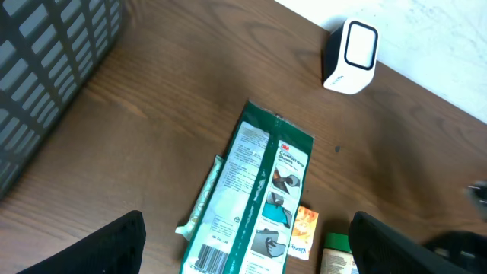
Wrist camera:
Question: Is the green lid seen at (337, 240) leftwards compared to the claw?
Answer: no

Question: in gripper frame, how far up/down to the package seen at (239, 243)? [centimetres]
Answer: Move 19.7 cm down.

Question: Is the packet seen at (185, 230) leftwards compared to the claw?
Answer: yes

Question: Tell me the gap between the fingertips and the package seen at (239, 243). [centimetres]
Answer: Close to 25.4 cm.

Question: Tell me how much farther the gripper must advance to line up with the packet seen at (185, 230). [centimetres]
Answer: Estimated 18.0 cm.

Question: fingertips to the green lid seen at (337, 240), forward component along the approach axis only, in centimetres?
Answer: Looks like 20.2 cm.

